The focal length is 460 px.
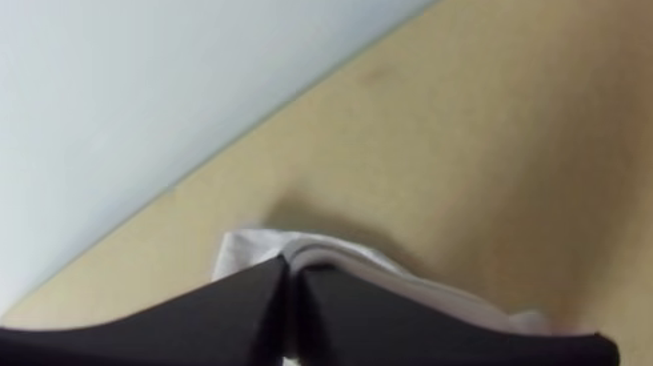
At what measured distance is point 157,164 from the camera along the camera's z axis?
560mm

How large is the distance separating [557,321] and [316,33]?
36.5 centimetres

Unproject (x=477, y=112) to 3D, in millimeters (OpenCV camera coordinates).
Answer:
(125, -57, 361)

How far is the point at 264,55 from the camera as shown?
47.6 centimetres

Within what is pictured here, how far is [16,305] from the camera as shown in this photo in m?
0.732

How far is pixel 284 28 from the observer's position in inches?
18.01

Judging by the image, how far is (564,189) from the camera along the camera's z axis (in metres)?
0.296

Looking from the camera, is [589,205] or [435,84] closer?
[589,205]

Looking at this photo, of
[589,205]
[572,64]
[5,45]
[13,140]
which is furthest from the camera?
[13,140]

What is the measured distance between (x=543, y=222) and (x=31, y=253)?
72.1 centimetres

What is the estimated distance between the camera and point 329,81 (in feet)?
1.563

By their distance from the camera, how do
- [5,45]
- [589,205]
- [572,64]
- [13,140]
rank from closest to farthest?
[589,205], [572,64], [5,45], [13,140]

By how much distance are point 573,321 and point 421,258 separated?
0.414 ft

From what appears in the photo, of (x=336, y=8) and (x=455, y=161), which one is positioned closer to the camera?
(x=455, y=161)

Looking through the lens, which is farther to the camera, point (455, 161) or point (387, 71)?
point (387, 71)

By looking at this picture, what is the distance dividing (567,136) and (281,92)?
325 millimetres

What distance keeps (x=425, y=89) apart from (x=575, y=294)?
222 millimetres

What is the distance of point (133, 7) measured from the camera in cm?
39.0

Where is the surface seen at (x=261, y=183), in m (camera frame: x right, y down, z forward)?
(-0.067, 0.000, 0.473)

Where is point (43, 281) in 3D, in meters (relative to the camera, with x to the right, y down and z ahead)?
(-0.506, 0.189, 0.701)

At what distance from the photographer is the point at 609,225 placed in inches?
10.48

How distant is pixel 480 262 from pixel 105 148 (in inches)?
17.40

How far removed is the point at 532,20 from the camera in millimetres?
360
